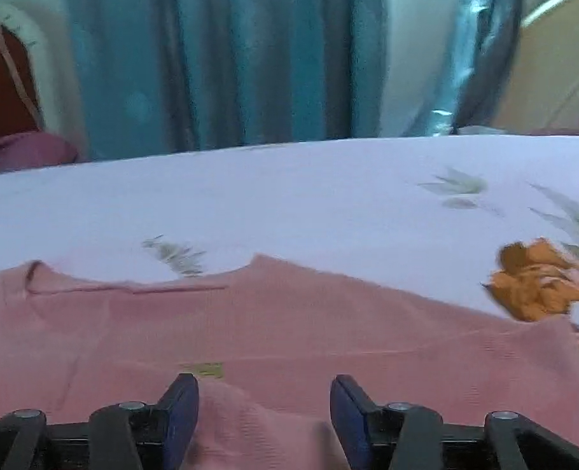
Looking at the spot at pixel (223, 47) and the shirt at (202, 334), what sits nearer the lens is the shirt at (202, 334).
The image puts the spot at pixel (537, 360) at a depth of 8.7 in.
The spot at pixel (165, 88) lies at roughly 46.1 in from the camera.
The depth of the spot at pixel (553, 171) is 15.6 in.
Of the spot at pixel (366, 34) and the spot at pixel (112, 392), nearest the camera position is the spot at pixel (112, 392).
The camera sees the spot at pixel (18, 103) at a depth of 47.8 in.
